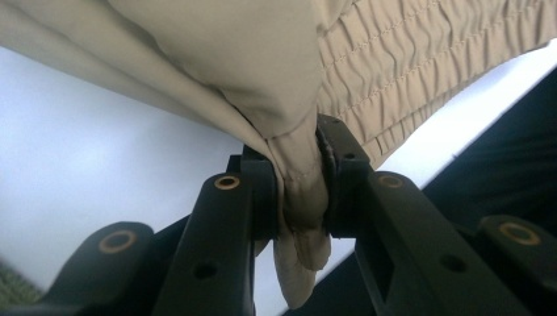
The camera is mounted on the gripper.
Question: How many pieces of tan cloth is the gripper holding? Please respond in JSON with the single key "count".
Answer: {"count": 1}

Question: Quick one: depth of the elastic waistband near (421,73)?
Answer: Approx. 14.3 cm.

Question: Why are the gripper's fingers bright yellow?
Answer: The gripper's fingers are not bright yellow; they are black.

Question: Relative to the spot at pixel (339,128), how far back does the spot at pixel (532,145) sit?
Answer: Approx. 15.7 cm.

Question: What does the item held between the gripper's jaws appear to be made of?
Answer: Tan woven fabric

Question: Are the camera and the spot at pixel (54,229) separated by more than 24 cm?
Answer: No.

